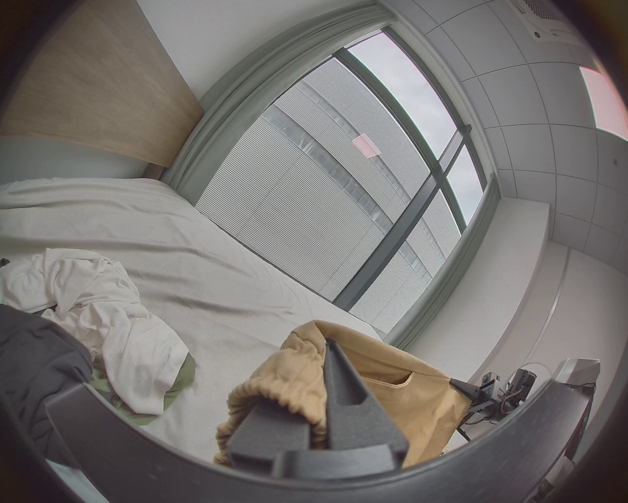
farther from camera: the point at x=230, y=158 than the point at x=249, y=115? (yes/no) Yes
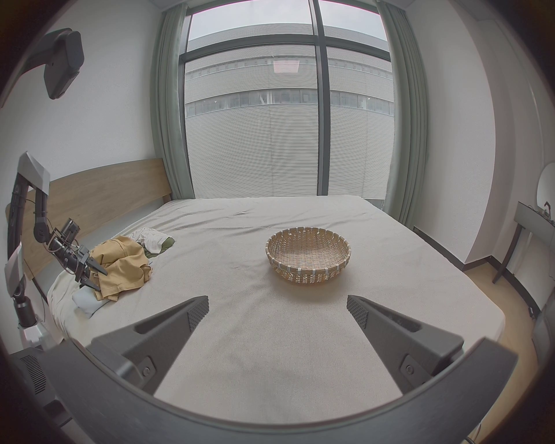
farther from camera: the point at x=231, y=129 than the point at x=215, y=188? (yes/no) No
